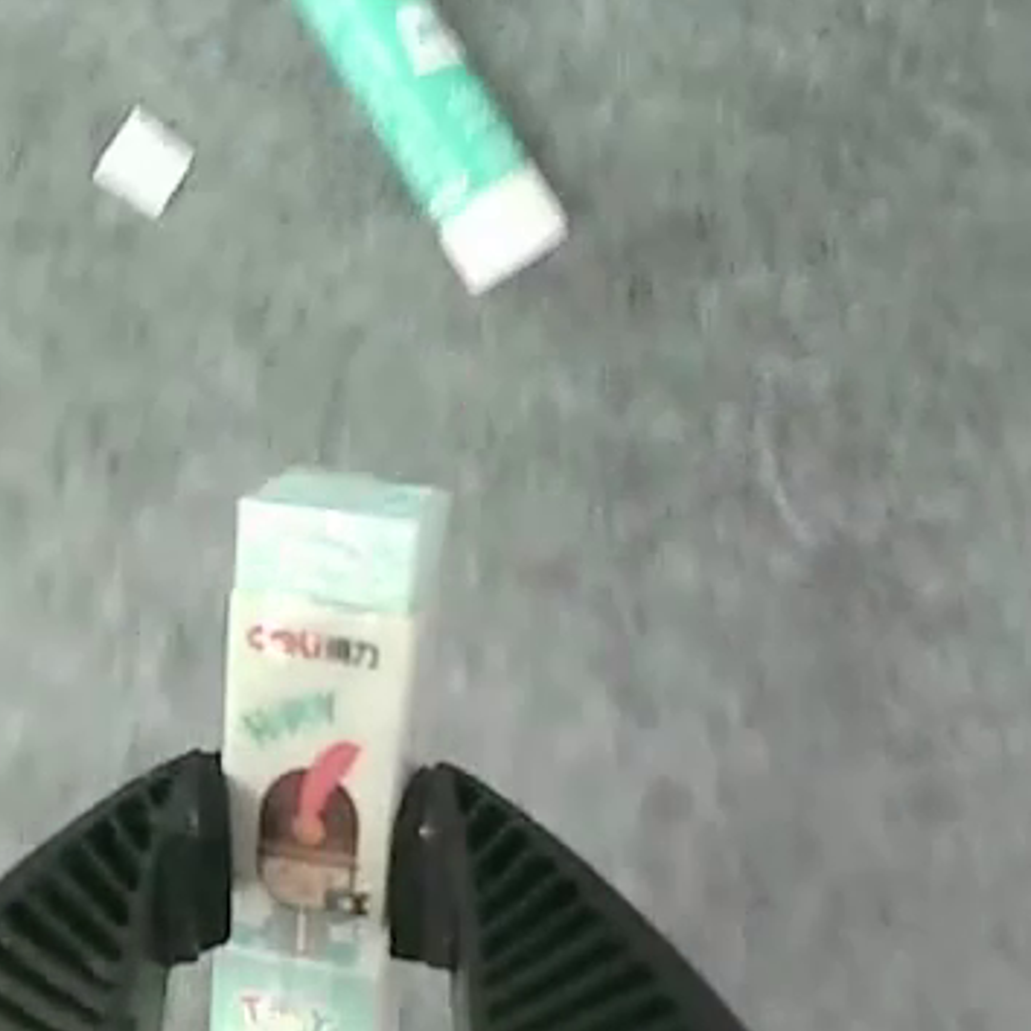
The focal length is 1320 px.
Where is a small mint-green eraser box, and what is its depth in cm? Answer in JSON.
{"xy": [330, 648], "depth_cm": 12.2}
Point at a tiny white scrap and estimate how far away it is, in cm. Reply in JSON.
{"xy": [144, 158], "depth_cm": 24.3}
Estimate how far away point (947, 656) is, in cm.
25.6
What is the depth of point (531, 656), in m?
0.256
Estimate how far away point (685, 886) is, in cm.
26.2
